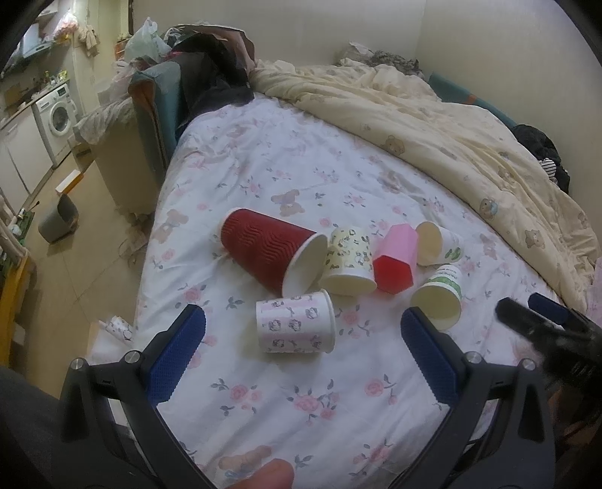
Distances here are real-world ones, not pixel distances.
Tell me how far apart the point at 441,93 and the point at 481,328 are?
4.821ft

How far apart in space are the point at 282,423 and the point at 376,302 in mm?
197

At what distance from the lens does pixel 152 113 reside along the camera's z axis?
0.365 metres

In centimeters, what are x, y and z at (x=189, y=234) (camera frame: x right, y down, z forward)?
(-16.2, -1.0, 30.4)

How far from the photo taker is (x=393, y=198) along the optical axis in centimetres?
45.6

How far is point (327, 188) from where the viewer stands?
0.443m

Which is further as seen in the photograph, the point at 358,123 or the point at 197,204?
the point at 358,123

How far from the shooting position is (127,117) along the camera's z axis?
1.549 ft

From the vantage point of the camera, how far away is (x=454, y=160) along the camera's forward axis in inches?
18.86

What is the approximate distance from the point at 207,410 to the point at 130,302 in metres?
0.793

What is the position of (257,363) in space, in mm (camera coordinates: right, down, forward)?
(-48, 131, 220)

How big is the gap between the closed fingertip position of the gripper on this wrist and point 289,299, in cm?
9.8

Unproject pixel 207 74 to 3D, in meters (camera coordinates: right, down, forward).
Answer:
(-0.387, -0.678, 0.701)

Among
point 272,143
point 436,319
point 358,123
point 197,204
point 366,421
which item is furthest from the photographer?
point 358,123

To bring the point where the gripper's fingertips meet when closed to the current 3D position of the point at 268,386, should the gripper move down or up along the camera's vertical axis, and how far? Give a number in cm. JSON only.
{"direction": "down", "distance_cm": 11.6}

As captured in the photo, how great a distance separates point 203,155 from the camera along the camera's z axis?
44.5 cm

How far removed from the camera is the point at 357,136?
1.980ft

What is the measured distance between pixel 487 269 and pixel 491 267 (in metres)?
0.018

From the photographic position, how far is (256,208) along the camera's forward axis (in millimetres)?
379

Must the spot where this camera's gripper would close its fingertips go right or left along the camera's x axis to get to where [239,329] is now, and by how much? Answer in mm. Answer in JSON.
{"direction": "left", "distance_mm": 71}

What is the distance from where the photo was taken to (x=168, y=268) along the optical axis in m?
0.264

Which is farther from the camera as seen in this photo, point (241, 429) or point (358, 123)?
point (358, 123)

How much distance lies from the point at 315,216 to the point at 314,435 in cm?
32.0

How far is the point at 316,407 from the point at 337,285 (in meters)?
0.146

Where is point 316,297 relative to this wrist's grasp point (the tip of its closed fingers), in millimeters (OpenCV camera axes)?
(14, 21, 95)

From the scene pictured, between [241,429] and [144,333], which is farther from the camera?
[144,333]

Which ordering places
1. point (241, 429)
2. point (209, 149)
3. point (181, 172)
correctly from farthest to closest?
point (209, 149) → point (181, 172) → point (241, 429)
